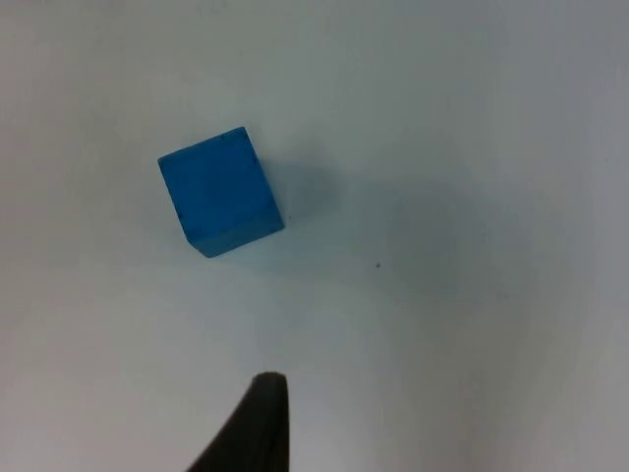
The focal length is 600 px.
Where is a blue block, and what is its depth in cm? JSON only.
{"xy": [223, 202], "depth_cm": 30.8}
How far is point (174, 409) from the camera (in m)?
0.339
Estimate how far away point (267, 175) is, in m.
0.365
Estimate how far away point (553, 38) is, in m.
0.375
